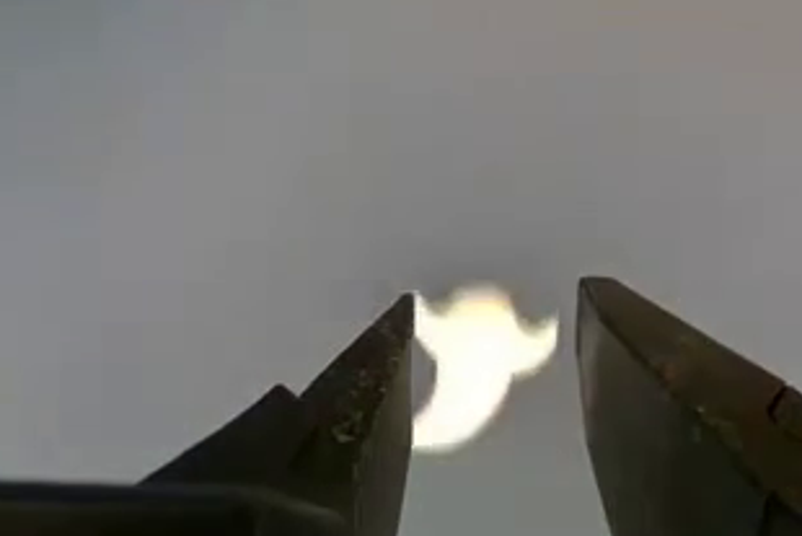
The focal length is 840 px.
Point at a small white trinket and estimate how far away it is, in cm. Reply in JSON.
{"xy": [469, 363], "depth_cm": 15.9}
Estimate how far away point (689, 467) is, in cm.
7.0
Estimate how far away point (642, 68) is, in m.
0.17
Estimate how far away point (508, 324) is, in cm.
16.0
